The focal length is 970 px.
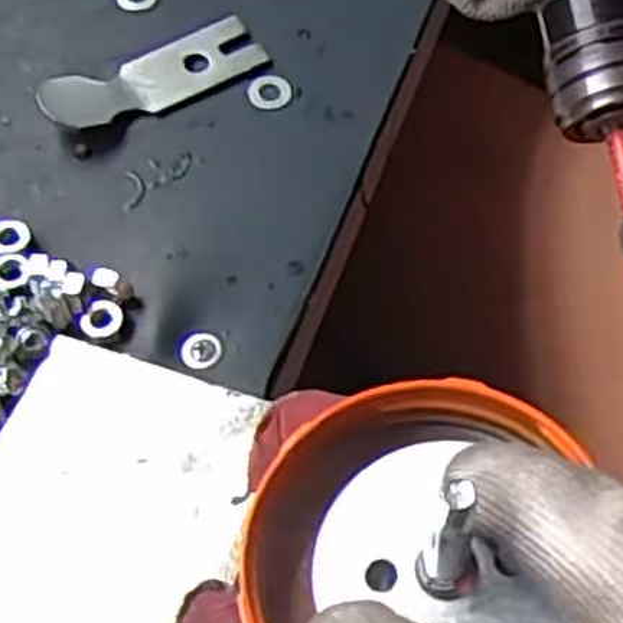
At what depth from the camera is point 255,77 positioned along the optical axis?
11.00 inches

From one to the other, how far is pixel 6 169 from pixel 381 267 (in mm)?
155

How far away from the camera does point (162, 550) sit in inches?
8.20

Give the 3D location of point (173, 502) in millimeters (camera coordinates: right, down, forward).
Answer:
(-30, 42, 214)

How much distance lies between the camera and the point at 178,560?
0.207 meters

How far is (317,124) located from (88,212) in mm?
67

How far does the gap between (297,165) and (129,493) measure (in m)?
0.102

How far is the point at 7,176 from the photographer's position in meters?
0.267

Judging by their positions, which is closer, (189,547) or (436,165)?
(189,547)

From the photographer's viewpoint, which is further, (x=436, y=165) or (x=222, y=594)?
(x=436, y=165)

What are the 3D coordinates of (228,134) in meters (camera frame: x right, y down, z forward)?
(-0.022, -0.048, 0.272)

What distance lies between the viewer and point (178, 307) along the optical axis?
0.245 m

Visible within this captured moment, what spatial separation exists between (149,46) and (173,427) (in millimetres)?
121

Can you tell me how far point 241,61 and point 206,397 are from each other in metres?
0.107

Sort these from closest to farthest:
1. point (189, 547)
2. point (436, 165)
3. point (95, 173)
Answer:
point (189, 547) < point (95, 173) < point (436, 165)

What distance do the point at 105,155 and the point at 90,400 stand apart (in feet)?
0.244

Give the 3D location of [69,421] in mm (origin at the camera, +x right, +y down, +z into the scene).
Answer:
(-55, 25, 227)

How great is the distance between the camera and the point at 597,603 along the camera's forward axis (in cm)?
13.4

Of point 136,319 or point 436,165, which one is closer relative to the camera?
point 136,319

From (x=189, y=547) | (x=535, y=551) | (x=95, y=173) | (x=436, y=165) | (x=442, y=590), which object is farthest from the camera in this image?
(x=436, y=165)

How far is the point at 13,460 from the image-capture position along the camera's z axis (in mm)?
223

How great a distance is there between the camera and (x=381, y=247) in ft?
1.223

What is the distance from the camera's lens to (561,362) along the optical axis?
0.378 meters
